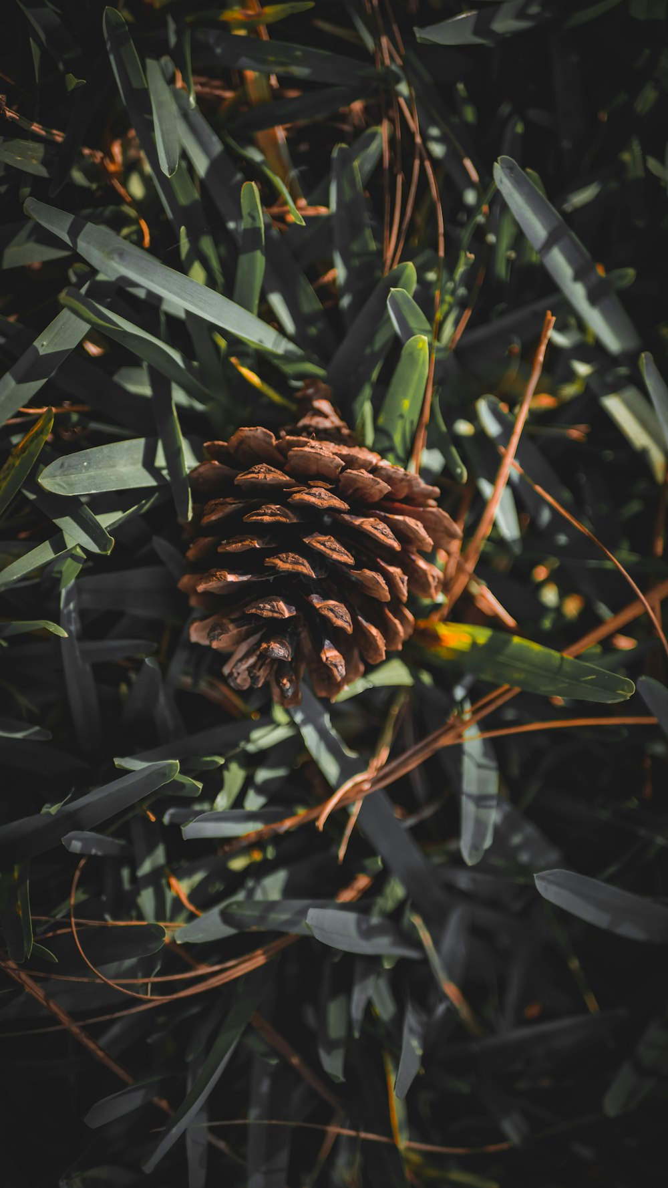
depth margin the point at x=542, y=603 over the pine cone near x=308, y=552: 0.04 metres
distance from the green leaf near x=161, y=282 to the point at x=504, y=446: 0.10 metres
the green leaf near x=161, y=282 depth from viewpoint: 0.20 metres
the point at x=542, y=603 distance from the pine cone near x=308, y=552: 0.08 metres
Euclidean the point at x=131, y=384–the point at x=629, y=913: 0.21 metres
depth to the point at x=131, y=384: 0.22 metres
